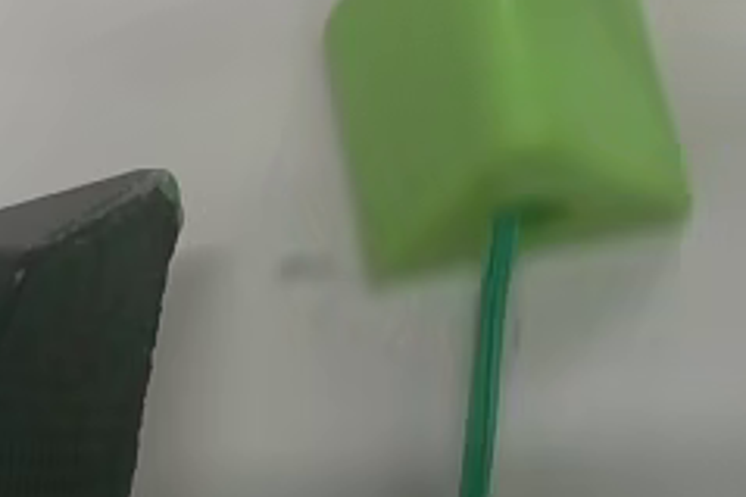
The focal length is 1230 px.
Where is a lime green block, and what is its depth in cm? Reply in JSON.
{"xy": [491, 60], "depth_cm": 10.2}
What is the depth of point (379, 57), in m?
0.12
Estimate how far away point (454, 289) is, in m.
0.12
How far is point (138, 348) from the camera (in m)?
0.09
